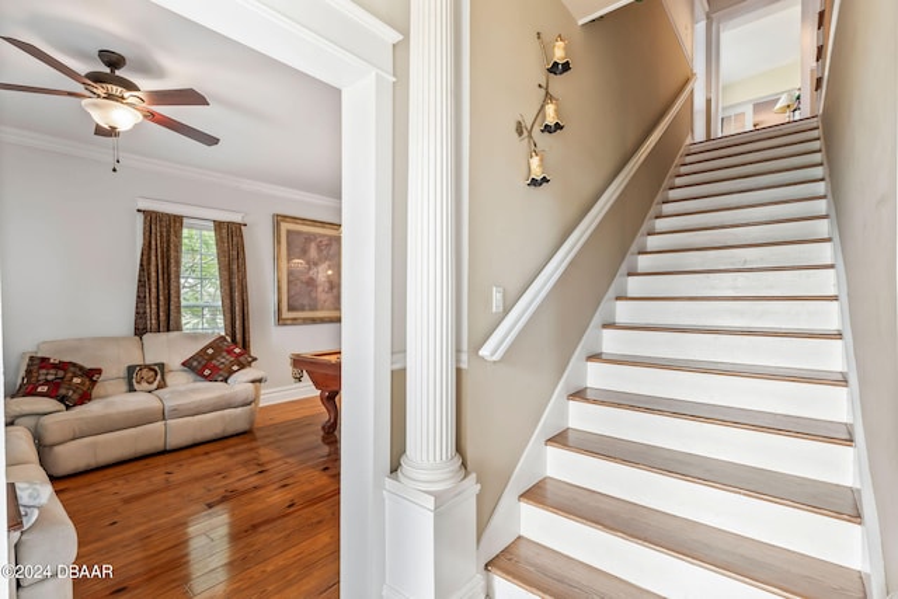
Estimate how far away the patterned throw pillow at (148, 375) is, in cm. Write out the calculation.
Endpoints: (126, 377), (165, 377)
Physical size ≈ 33.8 cm
Size in the image = 165 - 126 = 39 px
Focal length ≈ 420 px
Depth = focal length · physical size / size in the image = 420 · 33.8 / 39 = 364.0 cm
